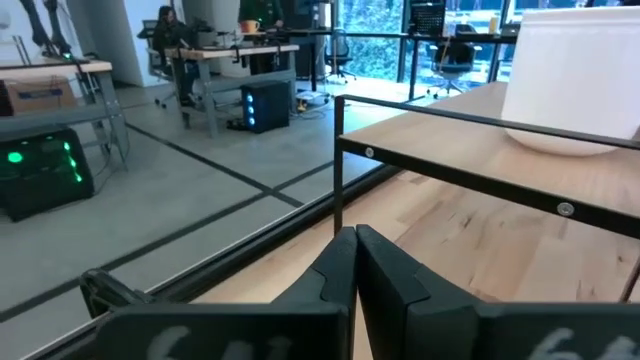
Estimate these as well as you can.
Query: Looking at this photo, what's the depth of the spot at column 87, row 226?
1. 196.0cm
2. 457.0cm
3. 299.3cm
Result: 1
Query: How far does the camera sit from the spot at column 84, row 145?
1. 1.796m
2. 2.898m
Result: 2
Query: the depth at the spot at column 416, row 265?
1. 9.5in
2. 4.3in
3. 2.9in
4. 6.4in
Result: 3
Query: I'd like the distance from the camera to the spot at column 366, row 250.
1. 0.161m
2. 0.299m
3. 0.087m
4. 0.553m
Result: 3
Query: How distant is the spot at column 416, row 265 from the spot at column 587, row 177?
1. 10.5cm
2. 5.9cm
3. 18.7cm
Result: 3
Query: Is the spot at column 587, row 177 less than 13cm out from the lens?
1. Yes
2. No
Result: 2
